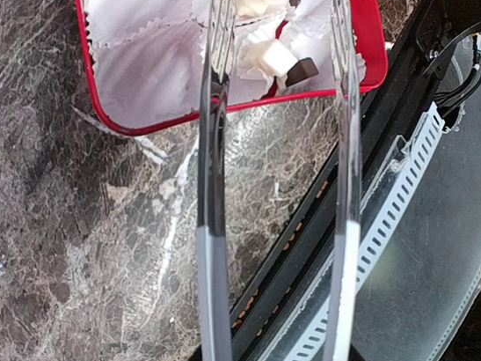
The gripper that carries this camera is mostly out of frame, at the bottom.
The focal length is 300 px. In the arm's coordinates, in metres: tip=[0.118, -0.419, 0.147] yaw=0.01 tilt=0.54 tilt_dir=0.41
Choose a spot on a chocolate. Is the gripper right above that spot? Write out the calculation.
Chocolate: pixel (305, 69)
Going straight down, the gripper lands at: (182, 235)
Gap right in the image ≈ 0.084 m
Gap up in the image ≈ 0.112 m
Image right, in the arm's axes = (cos(yaw), sin(yaw)) = (cos(0.01), sin(0.01)) = (1.000, 0.010)
Image up, in the arm's axes = (-sin(yaw), cos(yaw)) = (-0.010, 1.000)
Move = gap right × image right + gap up × image up = 0.084 × (1.000, 0.010) + 0.112 × (-0.010, 1.000) = (0.083, 0.113) m
Goal = tip + move = (0.118, -0.419) + (0.083, 0.113) = (0.201, -0.306) m
Distance to move = √(0.083² + 0.113²) = 0.140 m
Lined up (within 0.02 m)? 0.140 ≥ 0.02, so no
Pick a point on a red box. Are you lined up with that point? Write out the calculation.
Red box: pixel (368, 27)
Going straight down, the gripper lands at: (182, 235)
Gap right in the image ≈ 0.123 m
Gap up in the image ≈ 0.145 m
Image right, in the arm's axes = (cos(yaw), sin(yaw)) = (cos(0.01), sin(0.01)) = (1.000, 0.010)
Image up, in the arm's axes = (-sin(yaw), cos(yaw)) = (-0.010, 1.000)
Move = gap right × image right + gap up × image up = 0.123 × (1.000, 0.010) + 0.145 × (-0.010, 1.000) = (0.122, 0.146) m
Goal = tip + move = (0.118, -0.419) + (0.122, 0.146) = (0.240, -0.273) m
Distance to move = √(0.122² + 0.146²) = 0.190 m
Lined up (within 0.02 m)? 0.190 ≥ 0.02, so no
